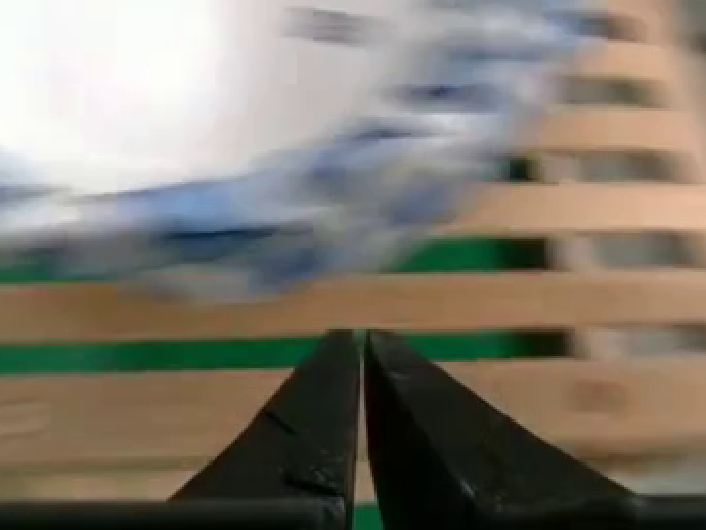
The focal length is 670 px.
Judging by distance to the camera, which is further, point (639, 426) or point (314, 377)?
point (639, 426)

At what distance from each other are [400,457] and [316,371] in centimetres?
1.5

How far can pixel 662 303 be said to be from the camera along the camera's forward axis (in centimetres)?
17.6

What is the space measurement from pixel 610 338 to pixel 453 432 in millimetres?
114

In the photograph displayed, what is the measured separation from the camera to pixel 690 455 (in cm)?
16.9

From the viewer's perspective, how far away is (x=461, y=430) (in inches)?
2.85

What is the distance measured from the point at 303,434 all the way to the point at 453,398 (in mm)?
21

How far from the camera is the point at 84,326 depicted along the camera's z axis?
16.2 centimetres

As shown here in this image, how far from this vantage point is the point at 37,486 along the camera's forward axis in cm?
14.8

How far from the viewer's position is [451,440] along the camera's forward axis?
0.07 meters

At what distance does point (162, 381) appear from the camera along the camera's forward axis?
0.522 ft

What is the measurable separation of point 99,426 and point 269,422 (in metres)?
0.10

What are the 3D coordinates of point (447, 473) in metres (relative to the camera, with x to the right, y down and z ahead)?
(0.009, 0.020, 0.066)

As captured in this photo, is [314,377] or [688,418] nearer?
[314,377]

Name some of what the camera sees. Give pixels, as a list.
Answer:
- patterned bowl (170,72)

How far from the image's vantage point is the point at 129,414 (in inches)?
6.09

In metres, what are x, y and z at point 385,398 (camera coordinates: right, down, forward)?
(0.004, 0.017, 0.087)
